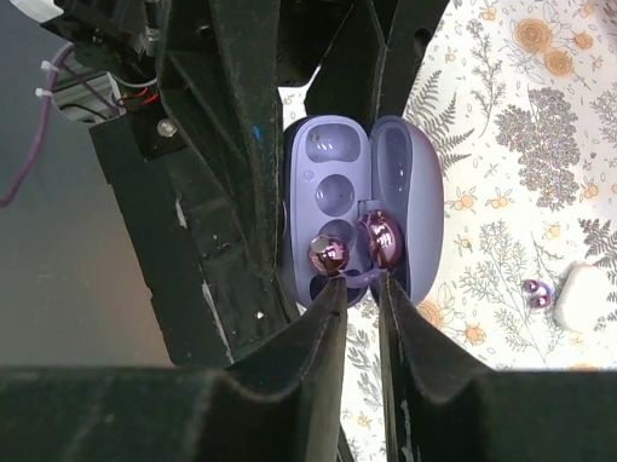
Of the white pill-shaped capsule and the charging case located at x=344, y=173, the one the claw is nearest to is the charging case.
